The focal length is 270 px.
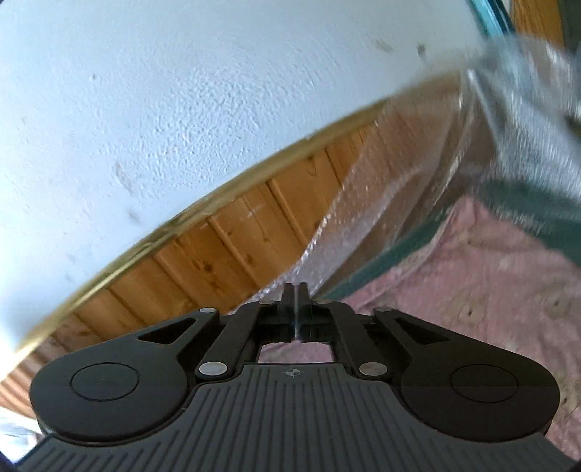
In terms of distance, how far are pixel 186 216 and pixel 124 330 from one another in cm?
20.0

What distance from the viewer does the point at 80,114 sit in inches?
8.49

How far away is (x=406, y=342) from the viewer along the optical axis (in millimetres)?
68

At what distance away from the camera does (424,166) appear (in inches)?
14.72

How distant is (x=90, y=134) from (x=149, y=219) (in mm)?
132

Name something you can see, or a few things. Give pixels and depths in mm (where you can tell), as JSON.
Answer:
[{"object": "wooden plank panelling", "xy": [203, 265], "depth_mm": 334}, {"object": "dark green band", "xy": [392, 261]}, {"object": "pink patterned bedsheet", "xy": [483, 291], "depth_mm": 310}]

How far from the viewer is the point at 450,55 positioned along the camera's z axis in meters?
0.343

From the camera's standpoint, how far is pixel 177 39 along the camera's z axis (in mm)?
227

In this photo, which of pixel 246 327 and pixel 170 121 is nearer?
pixel 246 327

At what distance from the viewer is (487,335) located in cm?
26.3

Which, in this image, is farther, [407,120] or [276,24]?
[407,120]

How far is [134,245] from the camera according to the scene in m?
0.295

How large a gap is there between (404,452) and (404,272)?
1.283ft

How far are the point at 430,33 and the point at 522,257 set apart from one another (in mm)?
400

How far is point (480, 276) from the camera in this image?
32.8 centimetres

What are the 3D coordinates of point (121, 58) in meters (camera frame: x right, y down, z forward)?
(-0.205, -0.216, 0.213)

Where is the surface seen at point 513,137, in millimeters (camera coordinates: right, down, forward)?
(405, -195, 354)
